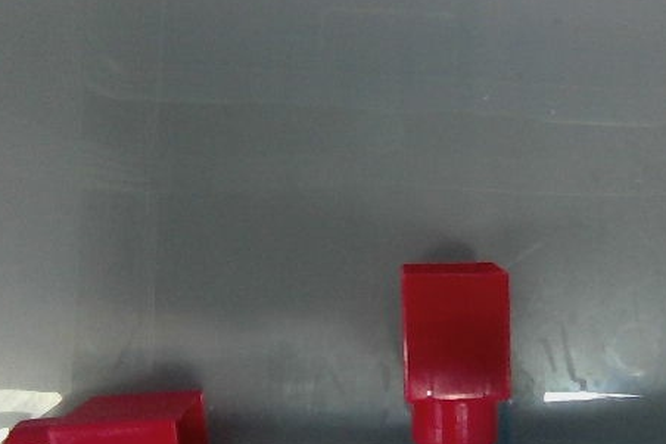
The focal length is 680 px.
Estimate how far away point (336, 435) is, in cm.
23.2
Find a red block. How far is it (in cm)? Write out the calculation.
Pixel: (457, 372)
Edges: (404, 361), (509, 361)
Span in pixels = 509 - 404 = 105 px
Real span: about 3.0 cm
Depth = focal length * real span / span in pixels = 680 * 3.0 / 105 = 19.4 cm
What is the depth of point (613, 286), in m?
0.233
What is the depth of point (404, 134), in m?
0.229
